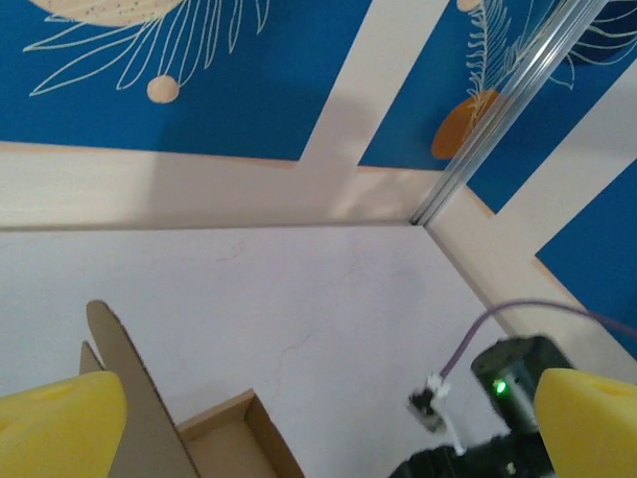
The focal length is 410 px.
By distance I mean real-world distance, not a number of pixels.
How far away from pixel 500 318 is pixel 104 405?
0.842 meters

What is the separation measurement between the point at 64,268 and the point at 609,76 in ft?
2.828

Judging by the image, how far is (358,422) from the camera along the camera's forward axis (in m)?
0.517

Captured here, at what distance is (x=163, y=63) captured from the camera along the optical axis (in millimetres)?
454

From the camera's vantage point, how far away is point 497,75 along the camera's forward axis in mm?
730

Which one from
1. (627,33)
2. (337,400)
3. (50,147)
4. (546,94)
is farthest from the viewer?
(546,94)

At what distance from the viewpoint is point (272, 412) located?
48.1cm

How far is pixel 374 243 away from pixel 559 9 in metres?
0.509

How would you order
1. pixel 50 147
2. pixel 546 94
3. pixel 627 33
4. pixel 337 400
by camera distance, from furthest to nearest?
pixel 546 94 → pixel 627 33 → pixel 337 400 → pixel 50 147

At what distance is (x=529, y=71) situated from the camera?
0.738m

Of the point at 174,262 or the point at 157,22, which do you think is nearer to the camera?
the point at 157,22

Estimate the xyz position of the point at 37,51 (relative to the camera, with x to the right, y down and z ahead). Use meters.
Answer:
(-0.271, -0.180, 0.393)

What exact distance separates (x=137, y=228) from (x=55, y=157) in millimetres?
160

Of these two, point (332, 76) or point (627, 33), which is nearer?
point (332, 76)

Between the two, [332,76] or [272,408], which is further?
[332,76]

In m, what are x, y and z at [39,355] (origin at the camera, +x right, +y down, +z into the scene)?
(-0.289, 0.120, 0.423)

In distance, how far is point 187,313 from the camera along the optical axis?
0.530 metres

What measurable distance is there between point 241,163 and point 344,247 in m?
0.257

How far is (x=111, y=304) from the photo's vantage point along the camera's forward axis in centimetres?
49.7

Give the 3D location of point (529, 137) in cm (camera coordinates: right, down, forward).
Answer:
(40.2, -19.3, 77.1)

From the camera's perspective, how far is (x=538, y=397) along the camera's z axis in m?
0.093

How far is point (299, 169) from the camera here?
0.675 meters

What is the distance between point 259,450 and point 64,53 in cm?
45.5
